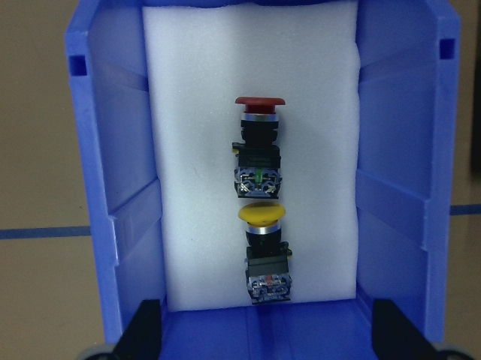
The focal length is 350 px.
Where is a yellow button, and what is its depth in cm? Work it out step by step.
Pixel: (259, 214)
Edge pixels: (238, 214), (283, 214)
Size in pixels = 283 - 238 = 45 px
Real size ≈ 3.6 cm
Depth = focal length · real size / size in pixels = 350 · 3.6 / 45 = 28.0 cm
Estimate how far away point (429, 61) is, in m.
0.185
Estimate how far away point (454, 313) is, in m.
0.360
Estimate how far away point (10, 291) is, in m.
0.340
